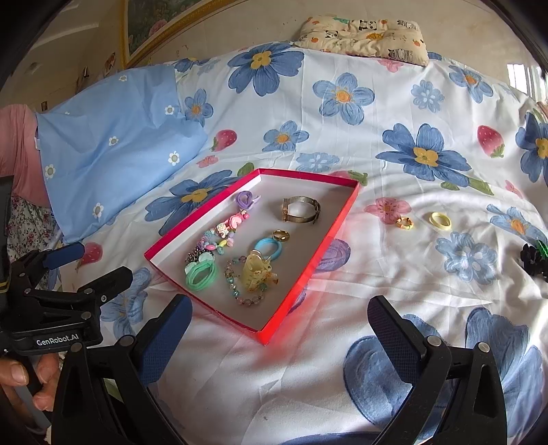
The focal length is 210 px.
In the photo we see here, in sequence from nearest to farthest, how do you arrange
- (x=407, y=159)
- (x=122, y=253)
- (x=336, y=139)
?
1. (x=122, y=253)
2. (x=407, y=159)
3. (x=336, y=139)

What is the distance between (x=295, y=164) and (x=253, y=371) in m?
0.468

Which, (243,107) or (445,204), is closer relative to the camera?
(445,204)

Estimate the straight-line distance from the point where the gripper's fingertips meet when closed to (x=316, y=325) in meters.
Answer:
0.064

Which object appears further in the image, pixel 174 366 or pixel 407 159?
pixel 407 159

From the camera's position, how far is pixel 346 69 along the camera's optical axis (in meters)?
0.448

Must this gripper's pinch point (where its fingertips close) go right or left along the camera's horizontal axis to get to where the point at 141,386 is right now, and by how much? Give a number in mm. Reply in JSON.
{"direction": "left", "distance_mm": 44}

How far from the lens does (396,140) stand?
48.4 cm

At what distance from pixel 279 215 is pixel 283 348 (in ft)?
0.657

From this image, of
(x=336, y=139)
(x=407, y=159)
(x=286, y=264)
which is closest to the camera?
(x=286, y=264)

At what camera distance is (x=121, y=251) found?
0.329m

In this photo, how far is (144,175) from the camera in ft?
1.777

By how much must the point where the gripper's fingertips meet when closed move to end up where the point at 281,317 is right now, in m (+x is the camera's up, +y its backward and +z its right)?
(-0.035, -0.043, 0.001)

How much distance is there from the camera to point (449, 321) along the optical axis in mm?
131

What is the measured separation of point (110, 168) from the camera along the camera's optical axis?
477 mm

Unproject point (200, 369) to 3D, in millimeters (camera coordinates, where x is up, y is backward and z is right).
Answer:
(-112, -142, -64)

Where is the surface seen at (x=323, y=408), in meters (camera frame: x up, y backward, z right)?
(-0.116, -0.102, 0.030)

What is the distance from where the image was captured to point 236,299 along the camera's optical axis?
20.2 cm

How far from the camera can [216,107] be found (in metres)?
0.648

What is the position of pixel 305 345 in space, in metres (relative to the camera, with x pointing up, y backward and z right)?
(-0.089, -0.152, 0.022)

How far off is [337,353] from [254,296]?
10.0 cm

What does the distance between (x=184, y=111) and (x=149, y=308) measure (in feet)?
2.721

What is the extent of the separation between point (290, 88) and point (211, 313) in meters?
0.622

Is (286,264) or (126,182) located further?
(126,182)

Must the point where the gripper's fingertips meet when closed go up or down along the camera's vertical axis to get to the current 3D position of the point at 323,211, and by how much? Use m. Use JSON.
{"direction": "up", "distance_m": 0.070}

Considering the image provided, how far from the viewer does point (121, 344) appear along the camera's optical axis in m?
0.058

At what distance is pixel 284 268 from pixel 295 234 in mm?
59
